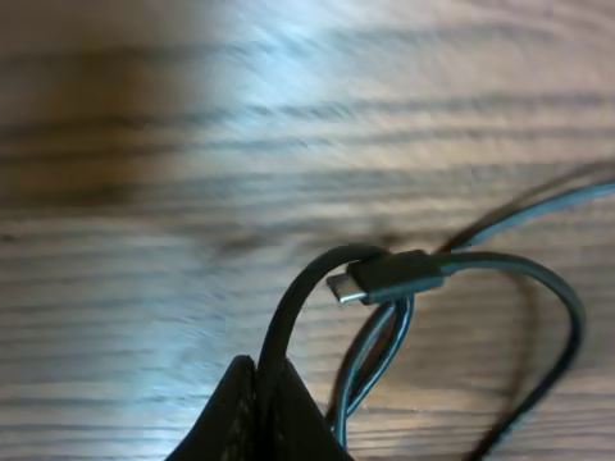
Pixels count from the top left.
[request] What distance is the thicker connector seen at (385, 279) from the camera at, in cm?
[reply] 10.7
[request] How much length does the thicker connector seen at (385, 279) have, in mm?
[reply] 29
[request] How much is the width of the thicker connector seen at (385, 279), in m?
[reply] 0.011
